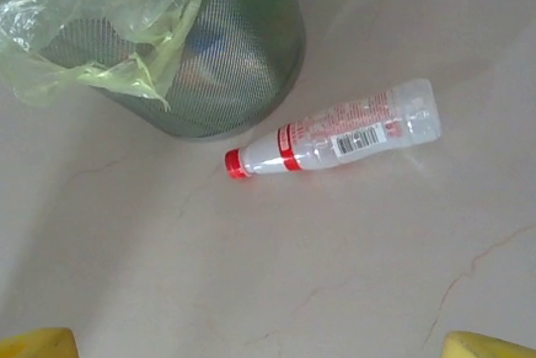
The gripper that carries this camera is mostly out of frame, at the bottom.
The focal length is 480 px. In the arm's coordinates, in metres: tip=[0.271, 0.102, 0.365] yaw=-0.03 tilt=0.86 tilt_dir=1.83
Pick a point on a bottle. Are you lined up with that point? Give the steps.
Bottle: pixel (335, 132)
Going straight down, the gripper lands at: (387, 353)
Error right in the image ≈ -0.026 m
Error up in the image ≈ 0.184 m
Image right, in the arm's axes = (cos(yaw), sin(yaw)) = (cos(-0.03), sin(-0.03)) = (1.000, -0.030)
Image up, in the arm's axes = (-sin(yaw), cos(yaw)) = (0.030, 1.000)
Move = error right * image right + error up * image up = -0.026 * (1.000, -0.030) + 0.184 * (0.030, 1.000) = (-0.020, 0.185) m
Goal = tip + move = (0.271, 0.102) + (-0.020, 0.185) = (0.251, 0.287) m
Length of the move = sqrt((-0.020)^2 + 0.185^2) = 0.186 m
Lined up (within 0.02 m)? 0.186 >= 0.02, so no
